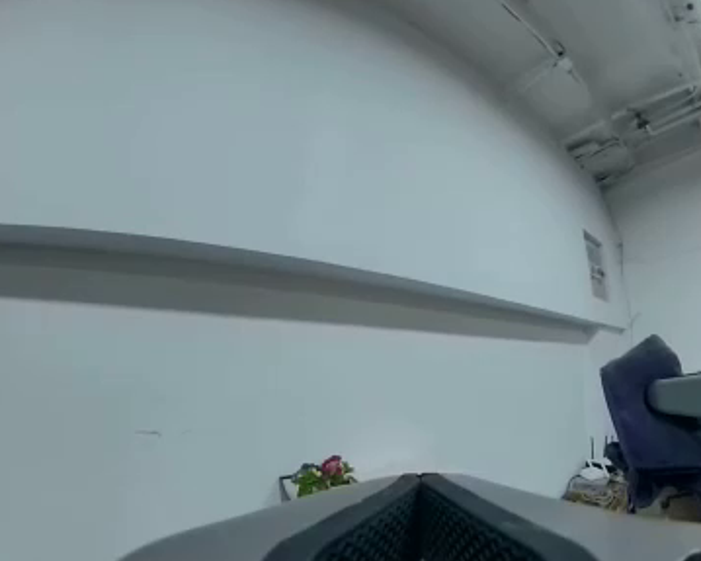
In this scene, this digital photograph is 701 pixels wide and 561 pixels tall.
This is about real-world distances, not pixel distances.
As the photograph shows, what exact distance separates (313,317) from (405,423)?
52.3cm

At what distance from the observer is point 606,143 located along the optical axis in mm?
1952

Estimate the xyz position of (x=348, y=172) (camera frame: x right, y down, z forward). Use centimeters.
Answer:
(-1.4, -36.5, 100.9)

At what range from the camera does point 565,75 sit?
1553 millimetres

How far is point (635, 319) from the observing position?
6.330 feet

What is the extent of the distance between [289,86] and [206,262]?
0.666 meters

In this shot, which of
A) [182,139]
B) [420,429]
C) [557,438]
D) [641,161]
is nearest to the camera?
[182,139]

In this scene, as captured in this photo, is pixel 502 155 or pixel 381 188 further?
pixel 502 155

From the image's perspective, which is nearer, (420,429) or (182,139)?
(182,139)

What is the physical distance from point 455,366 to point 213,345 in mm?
939

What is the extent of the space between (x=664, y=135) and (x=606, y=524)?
11.076ft

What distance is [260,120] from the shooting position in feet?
3.018

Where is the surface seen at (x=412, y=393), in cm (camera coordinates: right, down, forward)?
(23.2, 43.5, 105.6)

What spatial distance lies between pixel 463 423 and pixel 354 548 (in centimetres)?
128.2

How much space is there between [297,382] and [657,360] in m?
0.905

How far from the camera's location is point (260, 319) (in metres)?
0.920

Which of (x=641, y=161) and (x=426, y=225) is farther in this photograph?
(x=641, y=161)

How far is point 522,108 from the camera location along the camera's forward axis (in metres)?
1.881

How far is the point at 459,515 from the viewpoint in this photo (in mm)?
66

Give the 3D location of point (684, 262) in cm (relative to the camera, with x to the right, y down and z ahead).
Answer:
(286.3, -31.6, 160.3)

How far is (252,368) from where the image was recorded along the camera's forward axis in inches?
34.23

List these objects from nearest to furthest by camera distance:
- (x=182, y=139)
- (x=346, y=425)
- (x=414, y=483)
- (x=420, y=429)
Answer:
(x=414, y=483)
(x=182, y=139)
(x=346, y=425)
(x=420, y=429)

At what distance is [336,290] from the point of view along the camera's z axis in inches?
41.28
